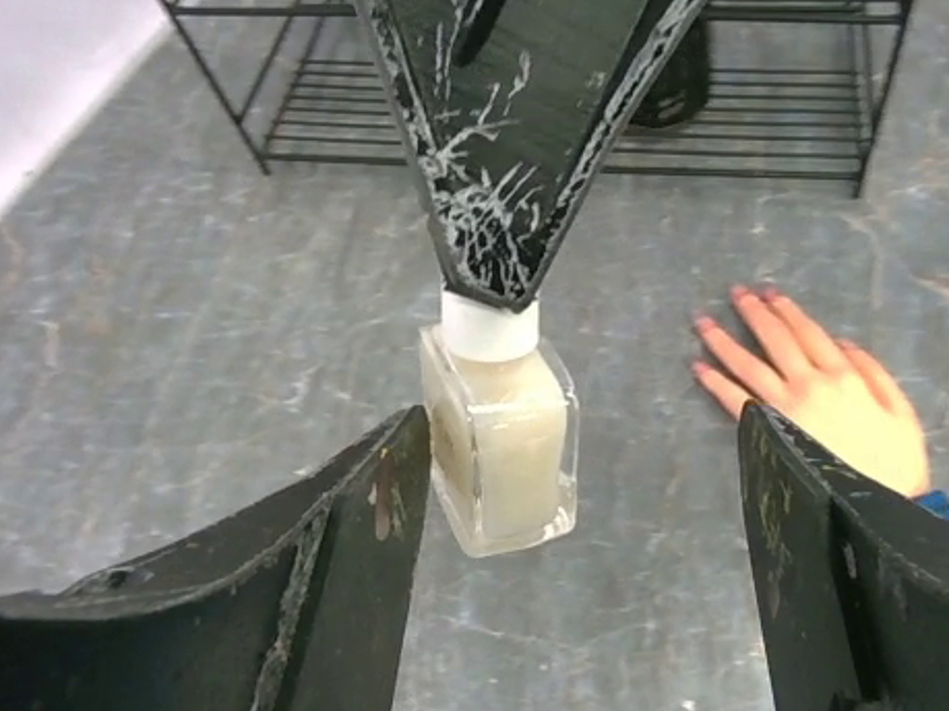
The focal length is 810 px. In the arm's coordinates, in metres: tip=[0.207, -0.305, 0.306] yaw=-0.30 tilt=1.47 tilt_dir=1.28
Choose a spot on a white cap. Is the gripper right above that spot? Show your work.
White cap: at (484, 333)
Where the gripper would land: (585, 426)
Error right in the image ≈ -0.012 m
Error up in the image ≈ 0.002 m
Image right, in the arm's axes = (cos(yaw), sin(yaw)) = (cos(-0.30), sin(-0.30)) = (0.955, -0.296)
Image up, in the arm's axes = (-sin(yaw), cos(yaw)) = (0.296, 0.955)
Move = error right × image right + error up × image up = -0.012 × (0.955, -0.296) + 0.002 × (0.296, 0.955) = (-0.011, 0.005) m
Goal = tip + move = (0.207, -0.305) + (-0.011, 0.005) = (0.196, -0.300) m
Length of the move = √((-0.011)² + 0.005²) = 0.012 m
Lined up (within 0.02 m)? 0.012 < 0.02, so yes
